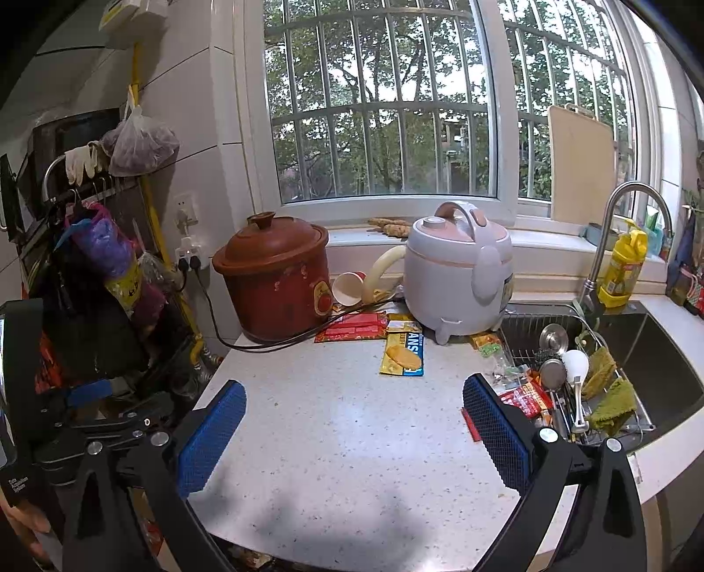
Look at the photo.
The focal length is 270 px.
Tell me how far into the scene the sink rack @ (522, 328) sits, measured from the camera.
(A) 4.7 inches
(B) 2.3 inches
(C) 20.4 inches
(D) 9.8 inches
C

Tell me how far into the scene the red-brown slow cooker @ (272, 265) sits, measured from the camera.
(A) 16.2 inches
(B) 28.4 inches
A

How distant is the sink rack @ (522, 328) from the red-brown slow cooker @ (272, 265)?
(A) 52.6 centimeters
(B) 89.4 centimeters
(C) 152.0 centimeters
A

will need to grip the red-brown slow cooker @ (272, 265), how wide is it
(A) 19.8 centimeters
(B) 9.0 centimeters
A

